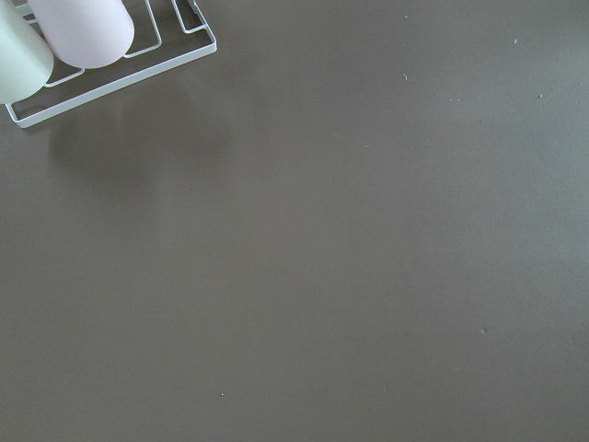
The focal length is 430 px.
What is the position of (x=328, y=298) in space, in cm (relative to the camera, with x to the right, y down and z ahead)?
(3.4, 7.7, 43.9)

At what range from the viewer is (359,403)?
41.9 cm

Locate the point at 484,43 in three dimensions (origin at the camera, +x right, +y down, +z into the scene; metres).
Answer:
(0.239, -0.227, 0.538)

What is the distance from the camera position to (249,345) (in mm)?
419

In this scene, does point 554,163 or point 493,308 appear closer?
point 493,308

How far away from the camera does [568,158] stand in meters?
0.514

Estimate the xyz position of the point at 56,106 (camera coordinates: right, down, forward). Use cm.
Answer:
(-24.7, -12.1, 44.2)

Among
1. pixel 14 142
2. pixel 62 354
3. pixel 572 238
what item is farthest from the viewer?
pixel 572 238

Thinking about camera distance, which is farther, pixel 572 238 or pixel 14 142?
pixel 572 238

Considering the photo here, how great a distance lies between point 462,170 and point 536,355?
215mm

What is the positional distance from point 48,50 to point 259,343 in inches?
12.86

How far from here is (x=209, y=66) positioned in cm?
48.3

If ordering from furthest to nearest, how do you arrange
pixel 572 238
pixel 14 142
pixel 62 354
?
pixel 572 238 > pixel 14 142 > pixel 62 354

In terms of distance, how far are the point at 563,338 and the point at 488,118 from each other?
0.862ft

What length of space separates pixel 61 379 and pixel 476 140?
0.504 metres

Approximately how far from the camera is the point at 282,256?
0.443m

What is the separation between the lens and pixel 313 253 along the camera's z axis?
44.8 centimetres

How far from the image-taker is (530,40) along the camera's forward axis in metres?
0.549

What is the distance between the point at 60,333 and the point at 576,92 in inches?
25.61

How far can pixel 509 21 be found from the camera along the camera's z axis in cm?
55.1

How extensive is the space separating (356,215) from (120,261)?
0.247m

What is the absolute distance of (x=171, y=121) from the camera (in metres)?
0.463

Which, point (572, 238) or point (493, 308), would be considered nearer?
point (493, 308)
